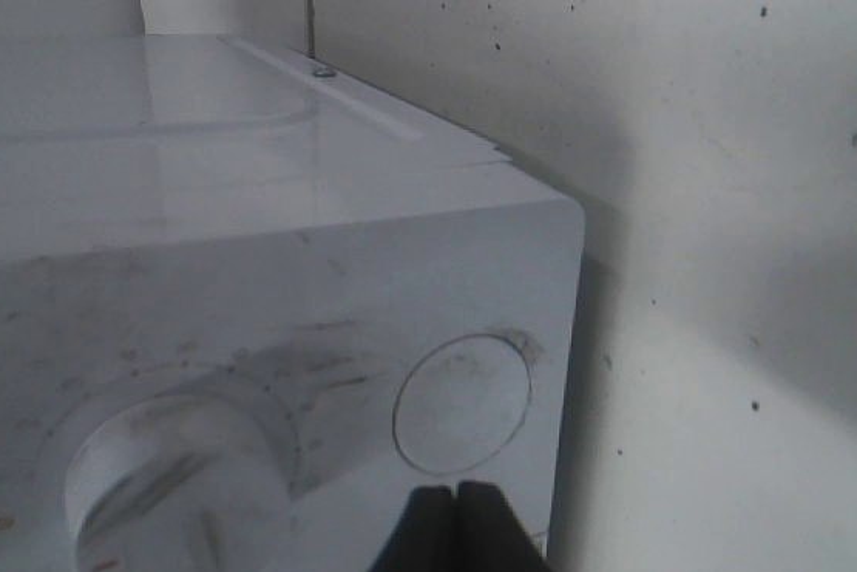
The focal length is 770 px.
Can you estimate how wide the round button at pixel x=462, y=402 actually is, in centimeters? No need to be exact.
Approximately 4 cm

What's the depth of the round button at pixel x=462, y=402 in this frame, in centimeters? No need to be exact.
Approximately 17 cm

